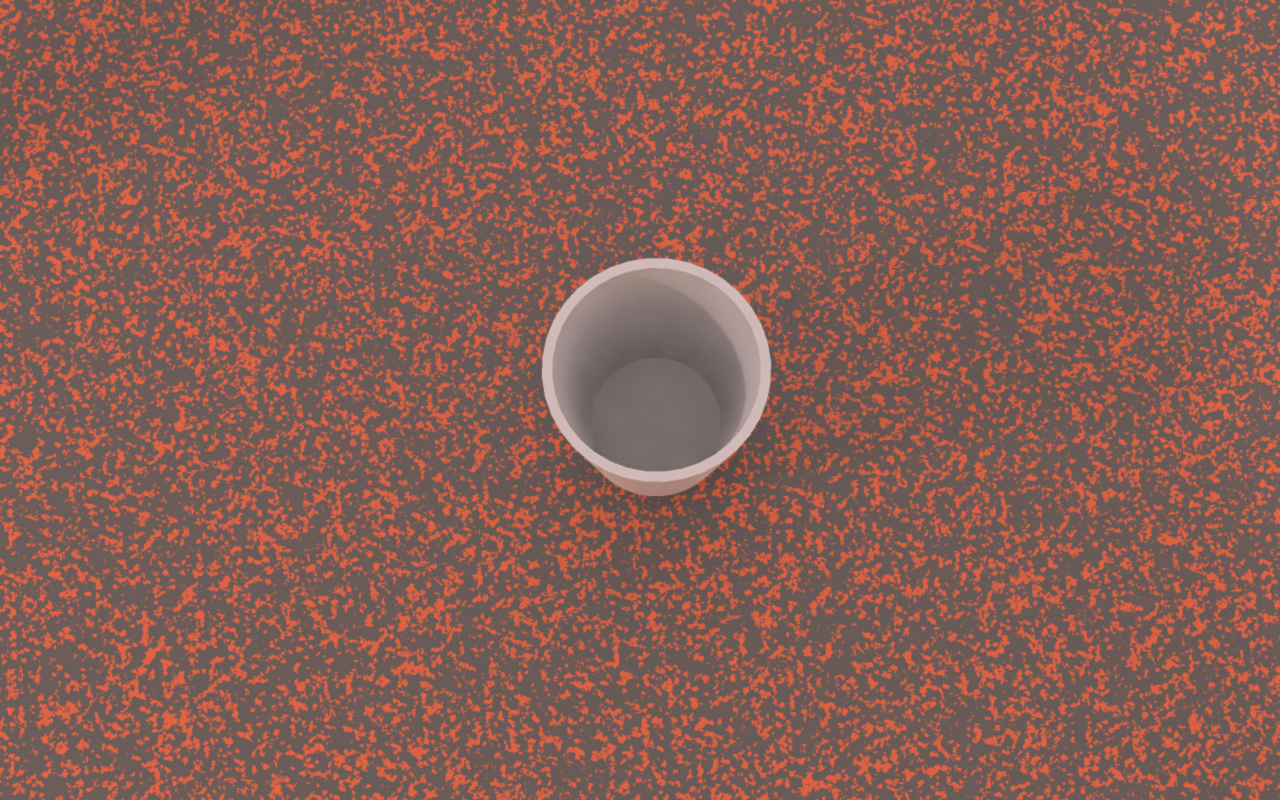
What distance separates the cup at 656,373 from the camera in inches?
39.4 in
What's the 3D distance the surface at 734,444 to the cup at 656,373 in inches?
3.5 in
i need the depth for the surface at 1190,744
Give it in inches.
38.6 in
What's the depth of the surface at 691,278 in this frame in inches?
36.6 in
what is distance of the surface at 668,377 to the camera
Give it in inches.
39.4 in
Is the surface at 722,356 less than 20 in out from the lens? Reply YES or NO.
NO
